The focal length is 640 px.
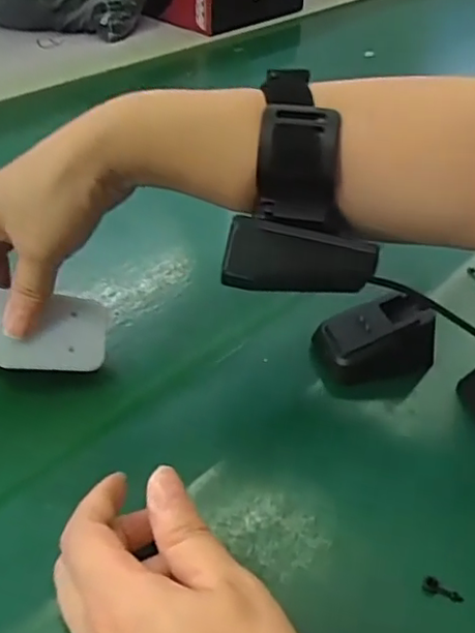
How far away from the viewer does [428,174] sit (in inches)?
11.15

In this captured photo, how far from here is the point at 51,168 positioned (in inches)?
11.58

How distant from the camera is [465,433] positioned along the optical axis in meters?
0.372

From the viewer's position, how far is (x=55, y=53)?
0.713m

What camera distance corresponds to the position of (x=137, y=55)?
2.411ft

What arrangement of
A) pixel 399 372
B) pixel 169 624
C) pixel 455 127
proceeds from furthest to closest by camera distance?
pixel 399 372 > pixel 455 127 > pixel 169 624

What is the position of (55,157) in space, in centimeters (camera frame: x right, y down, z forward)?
(-8.3, -7.3, 29.3)

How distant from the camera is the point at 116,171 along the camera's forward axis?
0.986ft

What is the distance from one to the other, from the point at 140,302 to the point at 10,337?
95 millimetres

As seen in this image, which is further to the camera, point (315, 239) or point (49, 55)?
point (49, 55)

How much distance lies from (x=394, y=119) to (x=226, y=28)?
0.620 m

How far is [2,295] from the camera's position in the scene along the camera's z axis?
34.0 cm

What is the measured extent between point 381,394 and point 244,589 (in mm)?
189

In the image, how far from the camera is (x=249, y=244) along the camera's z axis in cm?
29.3

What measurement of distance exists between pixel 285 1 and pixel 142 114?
0.641m

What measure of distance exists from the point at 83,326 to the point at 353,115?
7.06 inches

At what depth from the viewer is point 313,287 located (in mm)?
310

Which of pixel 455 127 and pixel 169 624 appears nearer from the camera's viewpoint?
pixel 169 624

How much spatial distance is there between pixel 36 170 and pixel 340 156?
0.140 meters

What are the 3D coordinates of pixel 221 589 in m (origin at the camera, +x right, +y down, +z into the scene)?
(-0.005, 0.087, 0.204)

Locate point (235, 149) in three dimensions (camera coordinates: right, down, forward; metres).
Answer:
(-0.001, -0.076, 0.289)

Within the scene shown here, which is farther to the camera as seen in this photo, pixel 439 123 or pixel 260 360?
pixel 260 360

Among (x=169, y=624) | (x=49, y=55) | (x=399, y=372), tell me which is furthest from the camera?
(x=49, y=55)
